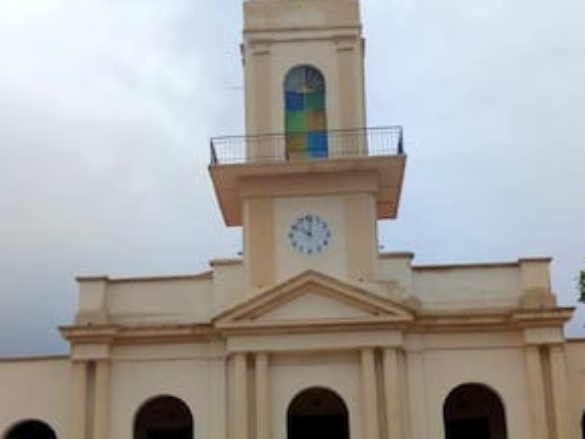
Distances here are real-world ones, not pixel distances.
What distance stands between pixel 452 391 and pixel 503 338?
1775 mm

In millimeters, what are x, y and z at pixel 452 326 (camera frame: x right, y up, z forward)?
(3717, -2498, 23096)

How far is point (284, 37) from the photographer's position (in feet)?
84.5

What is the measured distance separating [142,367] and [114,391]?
2.83 feet

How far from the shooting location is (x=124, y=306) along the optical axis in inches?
938

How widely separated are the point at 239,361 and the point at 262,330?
33.8 inches

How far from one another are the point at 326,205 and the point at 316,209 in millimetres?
270

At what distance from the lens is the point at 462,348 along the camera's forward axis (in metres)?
23.2

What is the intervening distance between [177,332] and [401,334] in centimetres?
524

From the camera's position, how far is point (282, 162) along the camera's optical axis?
24107mm

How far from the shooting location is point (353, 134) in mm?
25023

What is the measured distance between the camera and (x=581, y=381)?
76.2 feet

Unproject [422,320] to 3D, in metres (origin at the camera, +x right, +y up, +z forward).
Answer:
(3.00, -2.35, 23.03)

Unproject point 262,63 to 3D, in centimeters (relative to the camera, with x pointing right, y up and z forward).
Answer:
(-79, 402, 2566)

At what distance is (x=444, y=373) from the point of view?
75.6ft

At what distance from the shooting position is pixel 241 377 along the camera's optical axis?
22485 millimetres

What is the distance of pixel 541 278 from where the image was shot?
77.1ft

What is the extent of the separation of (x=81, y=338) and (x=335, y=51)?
9703 millimetres
